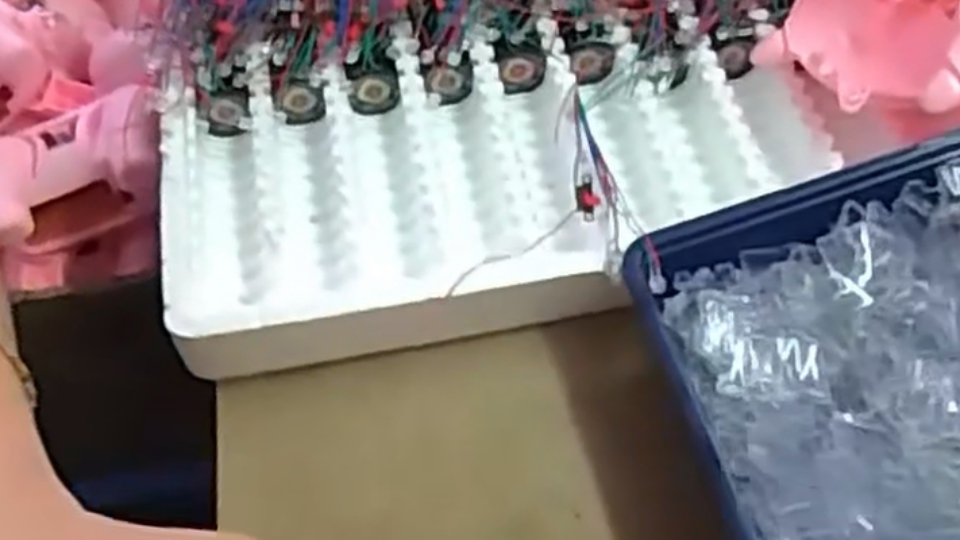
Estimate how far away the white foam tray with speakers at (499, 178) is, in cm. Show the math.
Edge pixels: (162, 270), (899, 136)
Real size ~ 31.9 cm
Apparent size = sqrt((899 - 162)**2 + (270 - 136)**2) = 749 px
Focal length ~ 1020 px
Depth = focal length * real size / apparent size = 1020 * 31.9 / 749 = 43.4 cm
